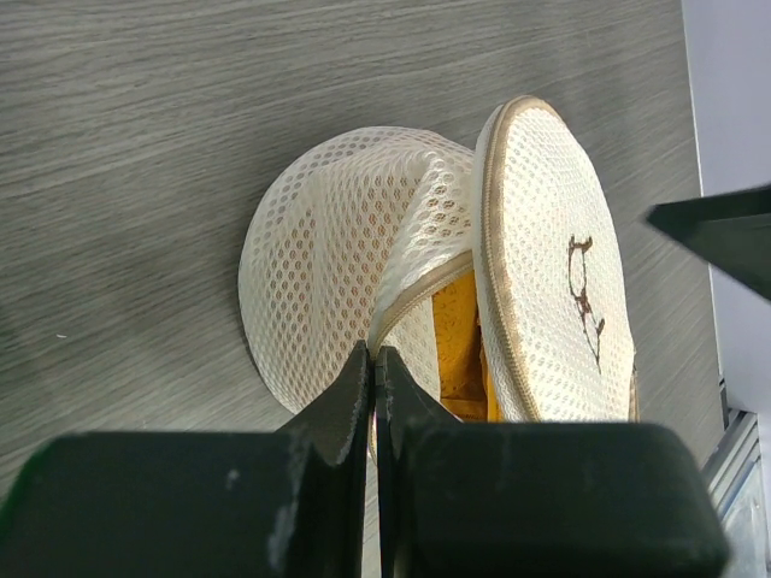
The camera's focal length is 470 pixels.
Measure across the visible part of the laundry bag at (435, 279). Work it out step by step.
Real size ≈ 17.6 cm
Edge pixels: (241, 309), (618, 251)
Size in the image = sqrt((618 - 241)^2 + (309 - 251)^2) = 381 px
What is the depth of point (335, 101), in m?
0.241
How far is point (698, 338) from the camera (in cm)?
53.1
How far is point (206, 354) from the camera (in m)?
0.210
